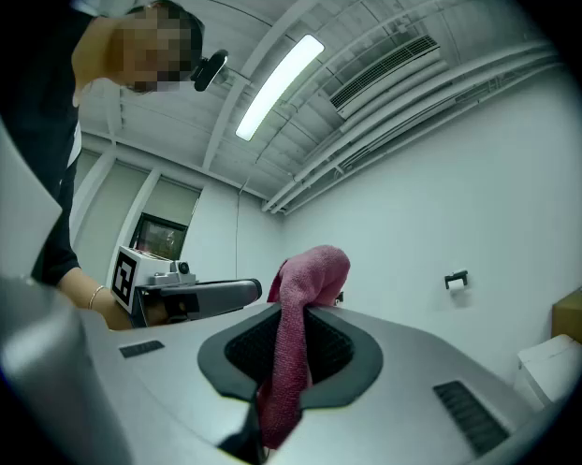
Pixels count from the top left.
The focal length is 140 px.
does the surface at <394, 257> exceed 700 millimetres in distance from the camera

yes

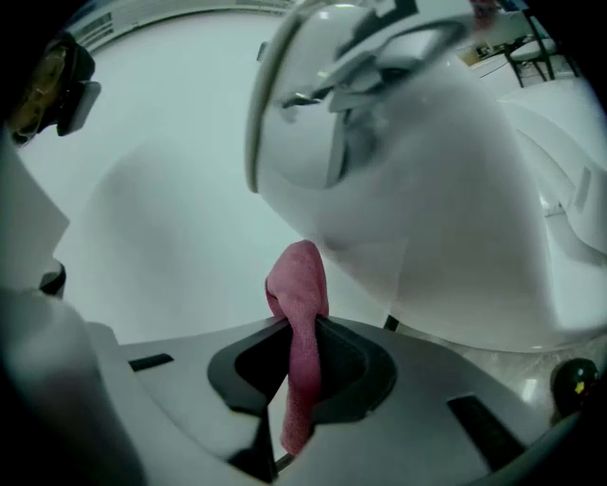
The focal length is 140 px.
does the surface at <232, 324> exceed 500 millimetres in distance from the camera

no

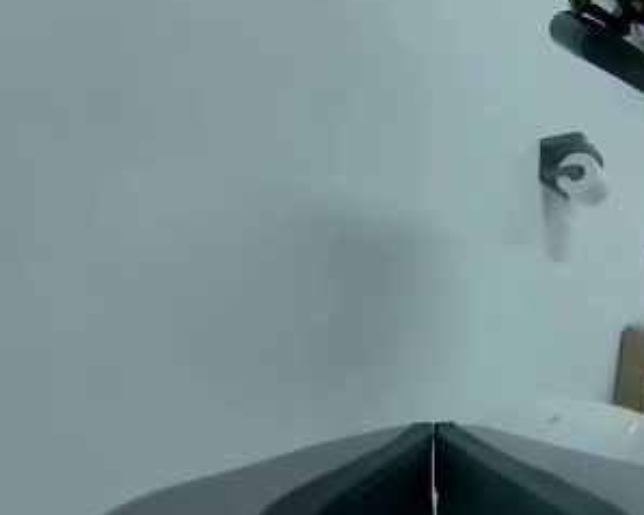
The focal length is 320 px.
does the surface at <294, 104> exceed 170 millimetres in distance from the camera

yes

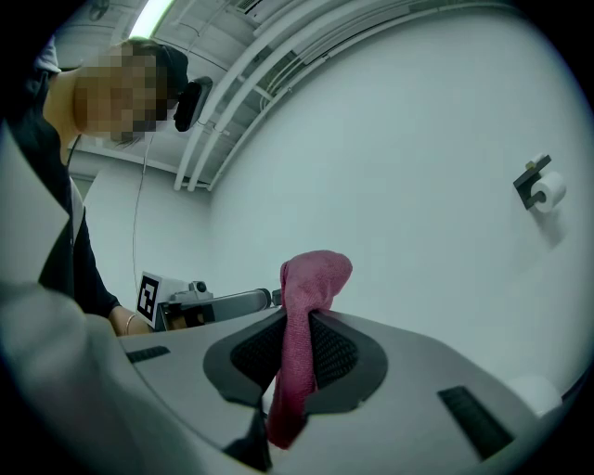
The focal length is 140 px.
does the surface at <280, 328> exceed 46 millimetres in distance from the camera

yes

